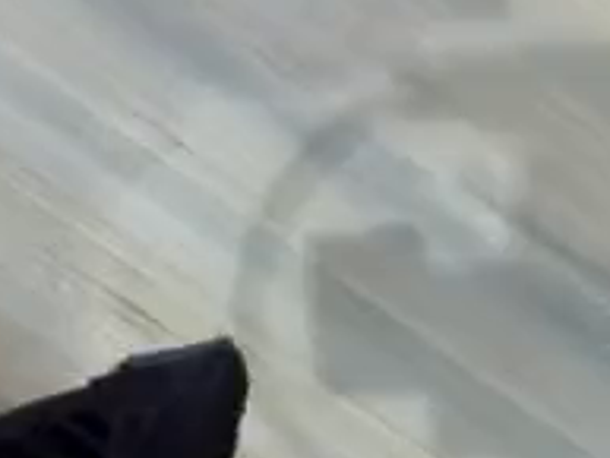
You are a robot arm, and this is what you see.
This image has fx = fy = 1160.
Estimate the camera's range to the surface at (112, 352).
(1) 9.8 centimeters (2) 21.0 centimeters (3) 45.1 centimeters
(3) 45.1 centimeters
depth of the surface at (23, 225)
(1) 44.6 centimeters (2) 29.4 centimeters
(1) 44.6 centimeters
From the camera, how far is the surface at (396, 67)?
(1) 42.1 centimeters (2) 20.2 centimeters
(1) 42.1 centimeters
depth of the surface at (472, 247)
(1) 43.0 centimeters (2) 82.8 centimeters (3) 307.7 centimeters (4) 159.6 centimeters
(1) 43.0 centimeters
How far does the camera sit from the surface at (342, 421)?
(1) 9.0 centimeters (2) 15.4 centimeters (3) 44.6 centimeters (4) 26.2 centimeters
(3) 44.6 centimeters
